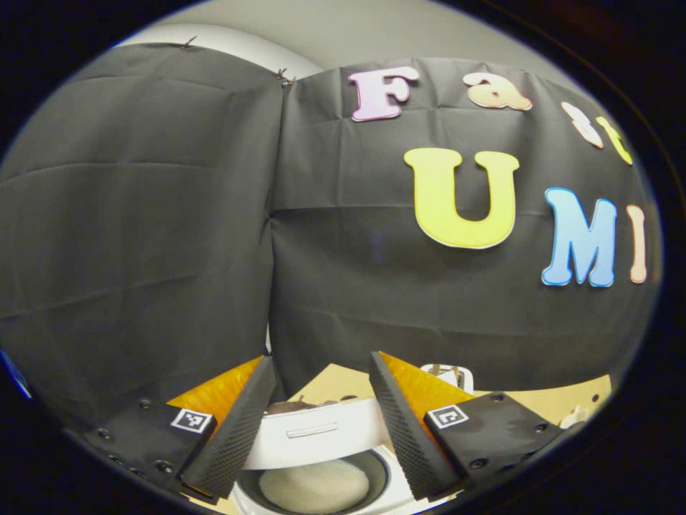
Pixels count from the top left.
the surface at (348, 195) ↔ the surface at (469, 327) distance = 0.595 m
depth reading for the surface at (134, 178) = 0.410 m
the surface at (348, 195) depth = 0.715 m
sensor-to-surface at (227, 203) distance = 0.684 m
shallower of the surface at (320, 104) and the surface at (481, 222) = The surface at (481, 222)
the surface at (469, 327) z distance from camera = 0.570 m
